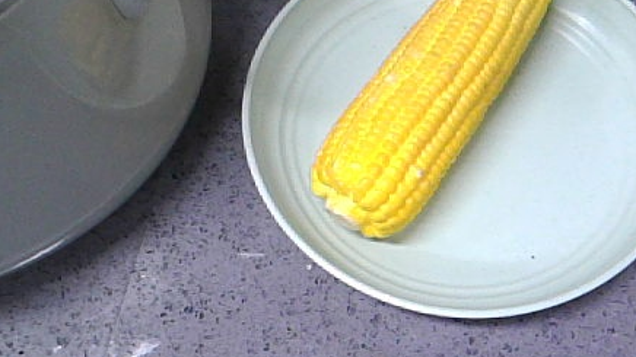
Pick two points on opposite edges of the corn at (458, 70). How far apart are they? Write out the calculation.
Physical size ≈ 4.7 cm
Edge pixels: (405, 35), (496, 95)
Size in the image = sqrt((496 - 405)^2 + (95 - 35)^2) = 109 px
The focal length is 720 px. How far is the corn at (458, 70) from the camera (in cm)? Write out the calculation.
Distance = focal length * physical size / size in the image = 720 * 4.7 / 109 = 31.0 cm
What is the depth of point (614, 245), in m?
0.302
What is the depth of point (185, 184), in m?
0.334
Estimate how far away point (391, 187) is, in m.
0.286
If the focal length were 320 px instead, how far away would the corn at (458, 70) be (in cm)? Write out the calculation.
Distance = focal length * physical size / size in the image = 320 * 4.7 / 109 = 13.8 cm
